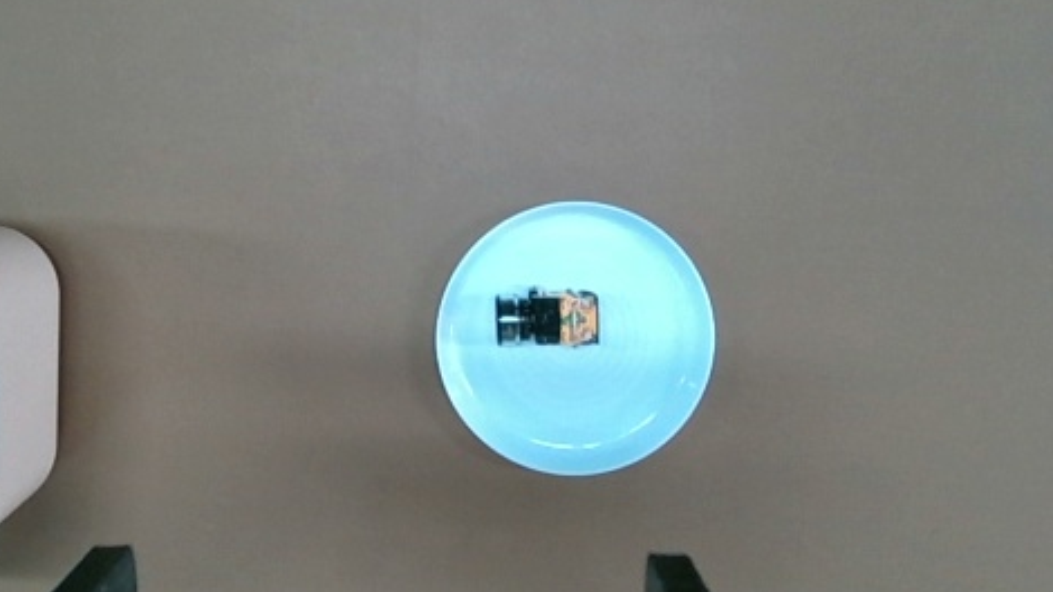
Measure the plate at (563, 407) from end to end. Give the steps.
Physical size ≈ 18.4 cm
Edge pixels: (438, 338), (713, 338)
Size in the image = 713 − 438 = 275 px
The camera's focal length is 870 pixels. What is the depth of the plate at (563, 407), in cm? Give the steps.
Distance from the camera = focal length × physical size ÷ size in the image = 870 × 18.4 ÷ 275 = 58.2 cm
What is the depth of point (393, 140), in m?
0.590
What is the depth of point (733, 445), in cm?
59.9
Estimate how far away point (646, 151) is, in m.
0.584
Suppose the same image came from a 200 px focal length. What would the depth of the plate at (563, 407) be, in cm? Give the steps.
Distance from the camera = focal length × physical size ÷ size in the image = 200 × 18.4 ÷ 275 = 13.4 cm
